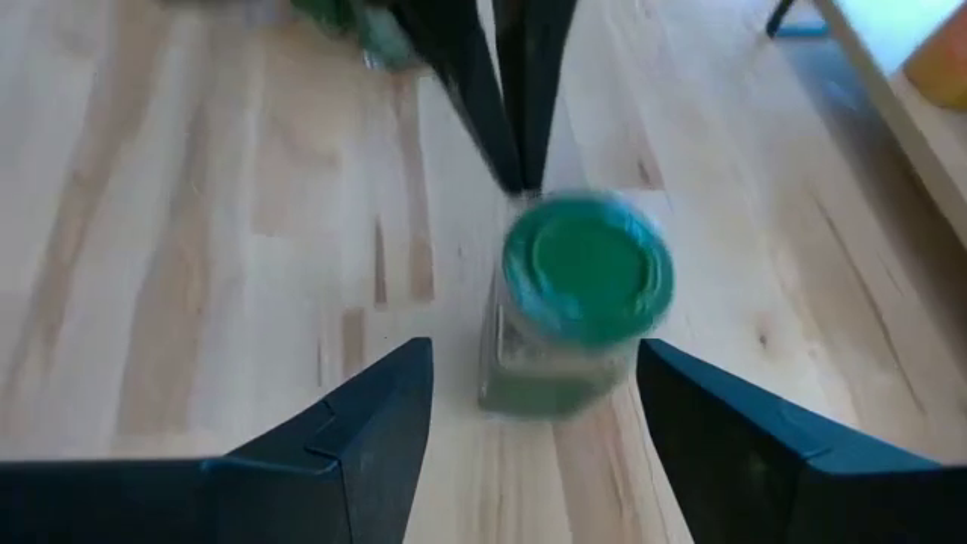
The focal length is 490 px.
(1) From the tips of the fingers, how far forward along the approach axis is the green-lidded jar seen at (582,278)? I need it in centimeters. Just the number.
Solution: 1.7
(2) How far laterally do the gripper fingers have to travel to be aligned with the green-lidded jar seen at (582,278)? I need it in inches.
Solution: 0.4 right
